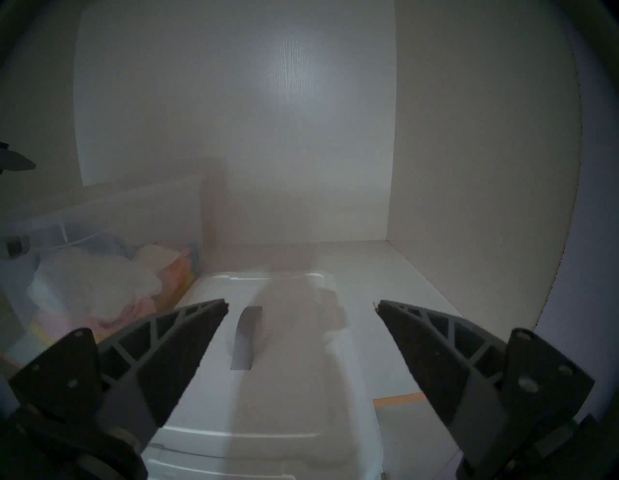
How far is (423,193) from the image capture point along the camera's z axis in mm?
518

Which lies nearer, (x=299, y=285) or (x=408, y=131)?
(x=299, y=285)

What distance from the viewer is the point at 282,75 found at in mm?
578

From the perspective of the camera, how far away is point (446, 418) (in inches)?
2.41

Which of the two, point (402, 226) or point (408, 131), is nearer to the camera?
point (408, 131)

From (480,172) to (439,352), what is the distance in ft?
1.233

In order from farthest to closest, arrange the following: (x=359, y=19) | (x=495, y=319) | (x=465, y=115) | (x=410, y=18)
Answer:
(x=359, y=19)
(x=410, y=18)
(x=465, y=115)
(x=495, y=319)

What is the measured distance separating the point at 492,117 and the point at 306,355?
0.428m

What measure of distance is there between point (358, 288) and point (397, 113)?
48.6 cm

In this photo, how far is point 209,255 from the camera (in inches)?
25.55

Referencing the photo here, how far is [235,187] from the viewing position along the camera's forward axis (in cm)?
67.4

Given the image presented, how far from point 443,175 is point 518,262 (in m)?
0.227

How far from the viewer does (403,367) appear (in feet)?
0.954

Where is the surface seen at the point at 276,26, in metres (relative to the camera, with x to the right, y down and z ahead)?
(-0.076, -0.543, 0.532)

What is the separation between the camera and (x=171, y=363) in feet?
0.221

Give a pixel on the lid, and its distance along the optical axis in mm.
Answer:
[284,368], 284 mm

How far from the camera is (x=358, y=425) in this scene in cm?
21.3

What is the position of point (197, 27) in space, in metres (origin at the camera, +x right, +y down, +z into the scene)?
(-0.287, -0.555, 0.516)
